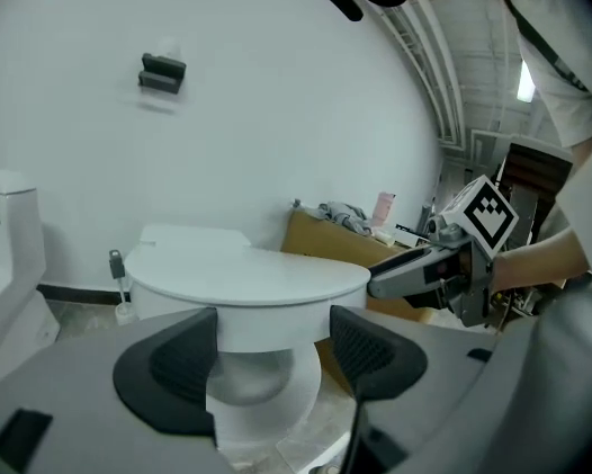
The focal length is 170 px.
How much is the distance from the spot at [186, 224] to the spot at [412, 131] in cm? Reply in plain English.
About 256.3 centimetres.
What's the camera depth reading for the spot at [332, 248] in cm? Reply in plain English.
It's roughly 78.2 centimetres from the lens.
Looking at this photo, is the spot at [407, 177] or the spot at [376, 285] farther from where the picture was taken? Reply in plain English.
The spot at [407, 177], I'd say.
Determine whether the spot at [272, 113] is positioned at a distance of less than 100 centimetres from the camera. Yes or no?
Yes
What is the true 3D distance from the spot at [332, 248] to the spot at [173, 231] in cm? Reply in plain English.
~67.0 centimetres
What distance separates the spot at [173, 231] from the camera in cm? Reply in plain English.
Around 53.2 centimetres.
Find the distance between the spot at [412, 131] and the camera. In cm, please. Reply in plain English.
About 171.4 centimetres from the camera.
